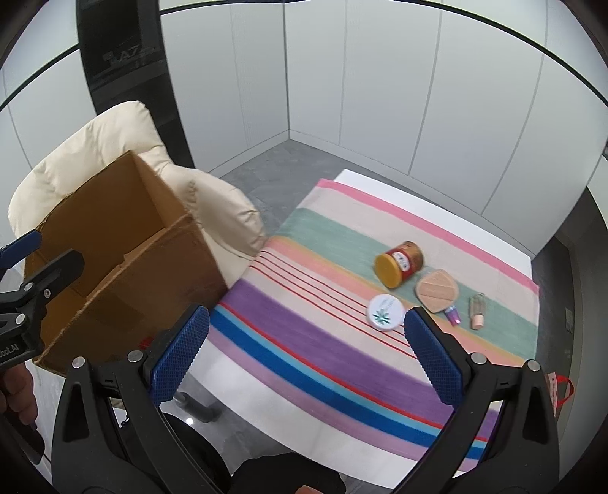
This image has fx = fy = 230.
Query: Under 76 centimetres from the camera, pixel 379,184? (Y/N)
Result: Y.
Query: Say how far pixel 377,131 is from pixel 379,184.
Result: 79.3 centimetres.
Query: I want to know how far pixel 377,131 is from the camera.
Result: 113.7 centimetres.
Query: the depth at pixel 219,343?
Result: 30.0 centimetres.
